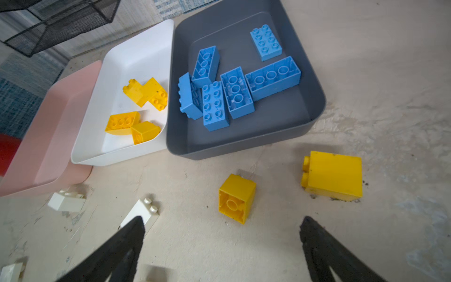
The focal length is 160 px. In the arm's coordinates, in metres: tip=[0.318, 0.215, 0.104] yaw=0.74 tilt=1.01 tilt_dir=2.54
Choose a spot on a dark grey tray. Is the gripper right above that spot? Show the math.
Dark grey tray: at (285, 115)
Going straight down, the gripper lands at: (250, 230)
Error right in the picture ≈ 0.059 m
Error up in the picture ≈ 0.122 m
Picture right, in the arm's axes = (cos(yaw), sin(yaw)) = (cos(0.74), sin(0.74)) = (0.738, 0.674)
Picture up, in the arm's axes = (-sin(yaw), cos(yaw)) = (-0.674, 0.738)
Move = error right · picture right + error up · picture up = 0.059 · (0.738, 0.674) + 0.122 · (-0.674, 0.738) = (-0.039, 0.130) m
Goal = tip + move = (0.318, 0.215) + (-0.039, 0.130) = (0.279, 0.345) m
Distance to move = √((-0.039)² + 0.130²) = 0.136 m
Lined up (within 0.02 m)? 0.136 ≥ 0.02, so no
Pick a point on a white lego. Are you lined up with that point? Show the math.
White lego: at (64, 201)
Going straight down, the gripper lands at: (250, 230)
Error right in the picture ≈ -0.274 m
Error up in the picture ≈ 0.039 m
Picture right, in the arm's axes = (cos(yaw), sin(yaw)) = (cos(0.74), sin(0.74)) = (0.738, 0.674)
Picture up, in the arm's axes = (-sin(yaw), cos(yaw)) = (-0.674, 0.738)
Move = error right · picture right + error up · picture up = -0.274 · (0.738, 0.674) + 0.039 · (-0.674, 0.738) = (-0.228, -0.156) m
Goal = tip + move = (0.318, 0.215) + (-0.228, -0.156) = (0.090, 0.059) m
Distance to move = √((-0.228)² + (-0.156)²) = 0.276 m
Lined up (within 0.02 m)? 0.276 ≥ 0.02, so no
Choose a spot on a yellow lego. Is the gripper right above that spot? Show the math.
Yellow lego: at (332, 171)
Going straight down, the gripper lands at: (250, 230)
Error right in the picture ≈ 0.082 m
Error up in the picture ≈ 0.041 m
Picture right, in the arm's axes = (cos(yaw), sin(yaw)) = (cos(0.74), sin(0.74)) = (0.738, 0.674)
Picture up, in the arm's axes = (-sin(yaw), cos(yaw)) = (-0.674, 0.738)
Move = error right · picture right + error up · picture up = 0.082 · (0.738, 0.674) + 0.041 · (-0.674, 0.738) = (0.033, 0.086) m
Goal = tip + move = (0.318, 0.215) + (0.033, 0.086) = (0.351, 0.301) m
Distance to move = √(0.033² + 0.086²) = 0.092 m
Lined up (within 0.02 m)? 0.092 ≥ 0.02, so no
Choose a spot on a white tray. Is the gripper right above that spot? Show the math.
White tray: at (138, 60)
Going straight down, the gripper lands at: (250, 230)
Error right in the picture ≈ -0.240 m
Error up in the picture ≈ 0.347 m
Picture right, in the arm's axes = (cos(yaw), sin(yaw)) = (cos(0.74), sin(0.74)) = (0.738, 0.674)
Picture up, in the arm's axes = (-sin(yaw), cos(yaw)) = (-0.674, 0.738)
Move = error right · picture right + error up · picture up = -0.240 · (0.738, 0.674) + 0.347 · (-0.674, 0.738) = (-0.411, 0.094) m
Goal = tip + move = (0.318, 0.215) + (-0.411, 0.094) = (-0.093, 0.309) m
Distance to move = √((-0.411)² + 0.094²) = 0.422 m
Lined up (within 0.02 m)? 0.422 ≥ 0.02, so no
